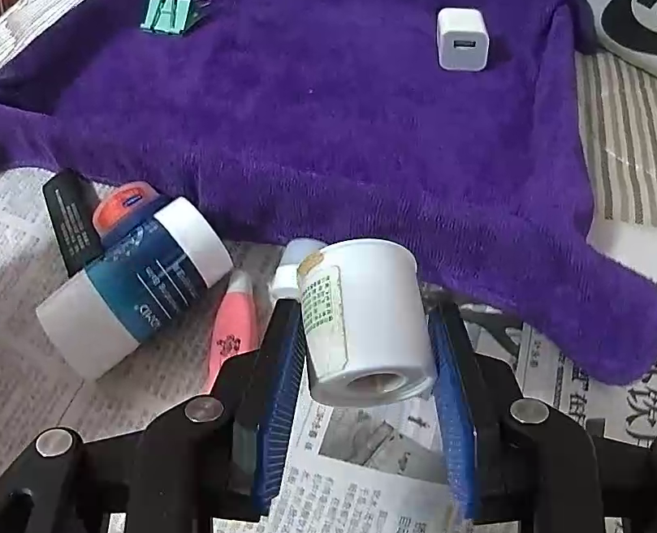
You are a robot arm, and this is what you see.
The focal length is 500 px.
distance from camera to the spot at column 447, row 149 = 0.23 m
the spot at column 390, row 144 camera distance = 0.23 m
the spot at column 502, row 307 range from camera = 0.18 m
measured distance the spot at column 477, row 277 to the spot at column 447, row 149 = 0.08 m
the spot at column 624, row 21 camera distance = 0.23 m
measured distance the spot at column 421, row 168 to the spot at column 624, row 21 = 0.17 m
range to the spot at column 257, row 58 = 0.28 m
